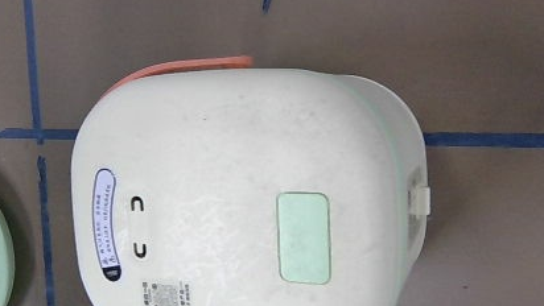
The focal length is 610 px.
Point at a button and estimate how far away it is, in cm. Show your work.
Pixel: (301, 211)
Edge pixels: (303, 193), (303, 282)
Span in the image = 282 − 193 = 89 px
Physical span ≈ 4.4 cm
Depth = focal length × physical span ÷ span in the image = 610 × 4.4 ÷ 89 = 30.2 cm
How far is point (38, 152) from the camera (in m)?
0.590
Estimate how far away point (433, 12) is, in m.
0.432
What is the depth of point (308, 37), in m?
0.470
